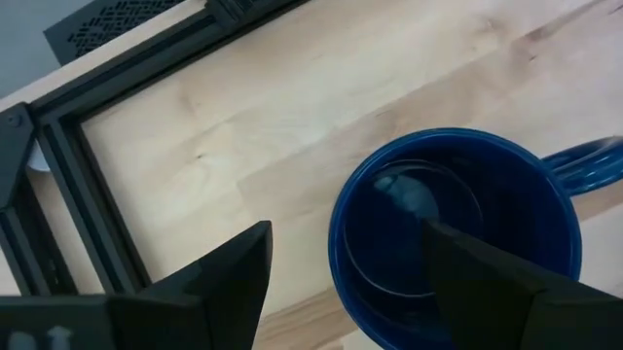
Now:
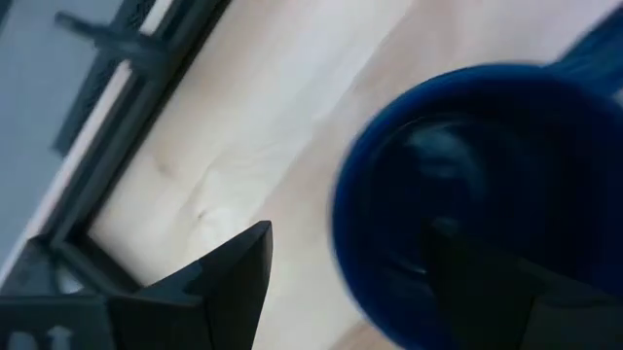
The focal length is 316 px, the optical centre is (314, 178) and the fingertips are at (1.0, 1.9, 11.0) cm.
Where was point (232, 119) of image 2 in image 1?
[267, 89]
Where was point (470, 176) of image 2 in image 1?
[430, 217]
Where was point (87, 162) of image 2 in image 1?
[114, 65]
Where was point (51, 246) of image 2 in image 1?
[39, 119]
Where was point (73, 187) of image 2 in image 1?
[87, 79]
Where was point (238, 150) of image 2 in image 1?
[259, 117]
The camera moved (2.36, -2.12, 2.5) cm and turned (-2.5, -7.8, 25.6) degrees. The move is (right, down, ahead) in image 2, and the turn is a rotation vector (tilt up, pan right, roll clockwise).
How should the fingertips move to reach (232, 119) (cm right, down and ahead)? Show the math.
In image 1: (267, 89)
Lens distortion: small
Corrected for the turn = (267, 89) rotated by (2.5, 7.8, -25.6) degrees = (272, 96)
Shift in x = 272 - 232 = 40 px
Pixels from centre = 272 - 314 = -42 px
Depth = (focal length × move right - pixels from centre × move ahead) / shift = (316 × 2.36 - (-42) × 2.5) / 40 = (745.76 - (-105)) / 40 = 850.76 / 40 = 21.3 cm
Right of the camera = (x - centre x) × depth / focal length = (232 - 314) × 21.3 / 316 = -5.5 cm
Down from the camera = (y - centre y) × depth / focal length = (119 - 178) × 21.3 / 316 = -4.0 cm
From the fingertips = (right, down, depth) - fingertips = (-5.5, -4.0, 21.3) - (1.0, 1.9, 11.0) = (-6.5, -5.9, 10.3) cm
Would the fingertips close on that exact spot? no
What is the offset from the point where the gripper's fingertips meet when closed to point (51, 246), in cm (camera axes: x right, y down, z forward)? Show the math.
In image 1: (39, 119)
Lens distortion: small
Corrected for the turn = (39, 119) rotated by (2.5, 7.8, -25.6) degrees = (104, 216)
Shift in x = 104 - 51 = 53 px
Pixels from centre = 104 - 314 = -210 px
Depth = (focal length × move right - pixels from centre × move ahead) / shift = (316 × 2.36 - (-210) × 2.5) / 53 = (745.76 - (-525)) / 53 = 1270.76 / 53 = 24.0 cm
Right of the camera ≈ -20.3 cm
Down from the camera ≈ 5.2 cm
From the fingertips = (right, down, depth) - fingertips = (-20.3, 5.2, 24.0) - (1.0, 1.9, 11.0) = (-21.3, 3.3, 13.0) cm
Would the fingertips close on that exact spot? no
